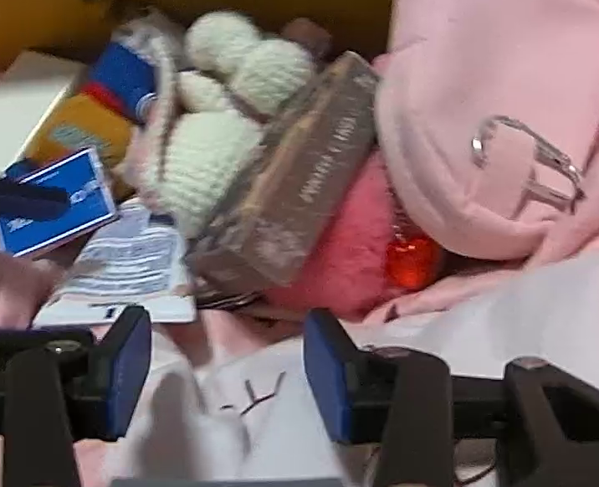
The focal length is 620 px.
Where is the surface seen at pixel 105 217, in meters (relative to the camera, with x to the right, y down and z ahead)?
(-0.084, -0.010, 0.264)

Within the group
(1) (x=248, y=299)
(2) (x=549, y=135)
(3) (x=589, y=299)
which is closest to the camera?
(3) (x=589, y=299)

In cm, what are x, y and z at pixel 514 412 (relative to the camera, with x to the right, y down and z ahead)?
(3.0, 2.4, 8.1)

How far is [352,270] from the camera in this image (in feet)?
0.727

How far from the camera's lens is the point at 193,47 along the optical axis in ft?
0.912

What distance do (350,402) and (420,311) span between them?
5.03 inches

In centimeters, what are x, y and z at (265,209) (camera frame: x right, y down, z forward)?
(-1.1, -1.1, 20.2)

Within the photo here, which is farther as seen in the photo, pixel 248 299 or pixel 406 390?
pixel 248 299

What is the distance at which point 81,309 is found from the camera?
0.730 ft

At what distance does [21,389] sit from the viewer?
81mm

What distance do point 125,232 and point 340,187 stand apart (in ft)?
0.342

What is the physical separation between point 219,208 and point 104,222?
0.199 feet

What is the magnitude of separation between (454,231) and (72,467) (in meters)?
0.161

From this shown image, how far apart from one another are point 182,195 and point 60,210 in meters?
0.055

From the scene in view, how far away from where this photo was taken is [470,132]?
0.654 feet

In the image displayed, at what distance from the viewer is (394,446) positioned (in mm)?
73

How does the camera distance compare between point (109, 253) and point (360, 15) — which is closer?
point (109, 253)

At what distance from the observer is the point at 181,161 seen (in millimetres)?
264

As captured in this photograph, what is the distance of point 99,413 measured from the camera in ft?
0.302

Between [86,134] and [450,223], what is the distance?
0.615 ft

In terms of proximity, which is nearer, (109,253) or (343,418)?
(343,418)

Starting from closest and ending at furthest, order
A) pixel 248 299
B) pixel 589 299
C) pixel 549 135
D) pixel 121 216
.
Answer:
pixel 589 299
pixel 549 135
pixel 248 299
pixel 121 216

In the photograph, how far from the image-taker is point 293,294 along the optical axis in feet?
0.745
